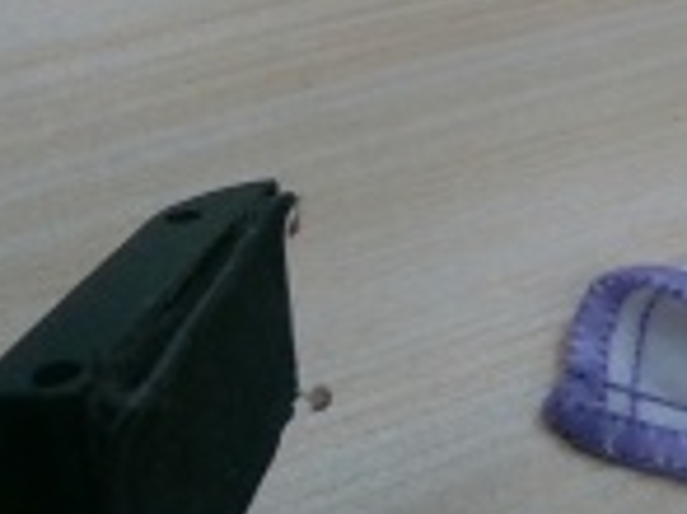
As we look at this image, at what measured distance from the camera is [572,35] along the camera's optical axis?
0.605ft

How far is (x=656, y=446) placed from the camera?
14.1 cm

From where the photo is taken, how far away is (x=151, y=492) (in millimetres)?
75

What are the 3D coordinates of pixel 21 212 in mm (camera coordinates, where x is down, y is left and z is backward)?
(-7, 43, -154)

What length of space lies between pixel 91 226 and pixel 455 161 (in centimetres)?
5.5

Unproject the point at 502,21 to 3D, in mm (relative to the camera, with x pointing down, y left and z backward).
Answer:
(-44, -29, -184)

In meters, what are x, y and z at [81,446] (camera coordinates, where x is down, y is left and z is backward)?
(0.012, 0.016, -0.070)

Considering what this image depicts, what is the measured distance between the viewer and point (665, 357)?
0.148 m

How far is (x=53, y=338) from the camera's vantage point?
7.6cm

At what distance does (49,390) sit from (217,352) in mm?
17

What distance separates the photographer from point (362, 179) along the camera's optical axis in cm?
16.2

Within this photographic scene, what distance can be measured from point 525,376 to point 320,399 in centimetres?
2.9

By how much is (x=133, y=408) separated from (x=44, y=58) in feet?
0.360

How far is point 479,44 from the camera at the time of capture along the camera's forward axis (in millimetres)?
180

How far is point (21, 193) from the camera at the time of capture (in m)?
0.156

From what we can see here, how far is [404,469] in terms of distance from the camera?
0.454 feet

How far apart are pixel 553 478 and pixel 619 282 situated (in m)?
0.030

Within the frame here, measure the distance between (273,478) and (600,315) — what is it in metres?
0.051
